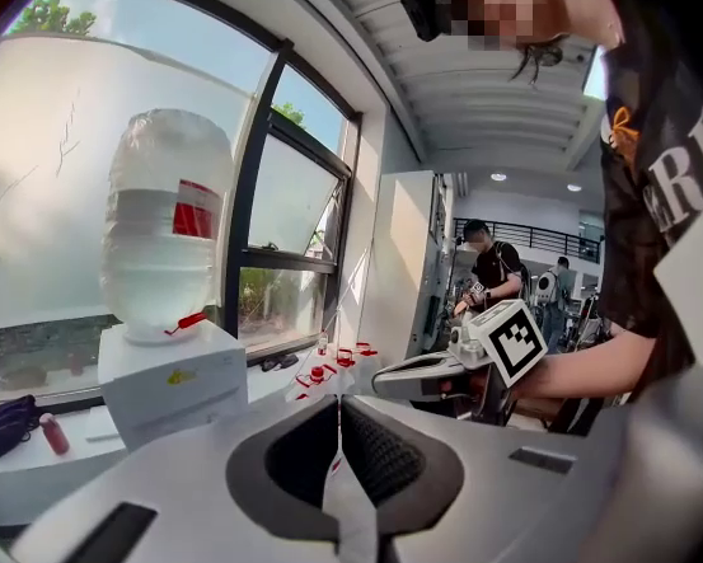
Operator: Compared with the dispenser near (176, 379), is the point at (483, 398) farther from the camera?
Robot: no
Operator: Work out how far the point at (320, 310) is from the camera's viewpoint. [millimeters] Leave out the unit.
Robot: 1732
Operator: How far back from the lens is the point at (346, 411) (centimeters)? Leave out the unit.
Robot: 9.5
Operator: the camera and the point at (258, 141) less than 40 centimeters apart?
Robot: no
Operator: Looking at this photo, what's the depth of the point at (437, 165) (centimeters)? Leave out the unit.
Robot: 238.1
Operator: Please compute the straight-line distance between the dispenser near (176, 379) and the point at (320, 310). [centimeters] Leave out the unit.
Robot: 149.3
